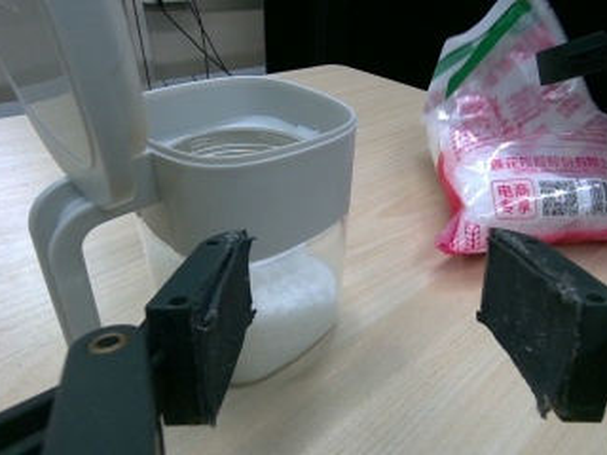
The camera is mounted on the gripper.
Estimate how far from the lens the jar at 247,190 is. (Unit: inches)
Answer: 4.7 inches
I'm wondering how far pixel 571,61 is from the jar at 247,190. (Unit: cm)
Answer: 24.8 centimeters
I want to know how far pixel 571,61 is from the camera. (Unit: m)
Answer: 0.249 meters
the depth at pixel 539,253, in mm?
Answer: 84 millimeters
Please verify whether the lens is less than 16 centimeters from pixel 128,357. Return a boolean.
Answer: true
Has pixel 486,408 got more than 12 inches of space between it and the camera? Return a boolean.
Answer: false
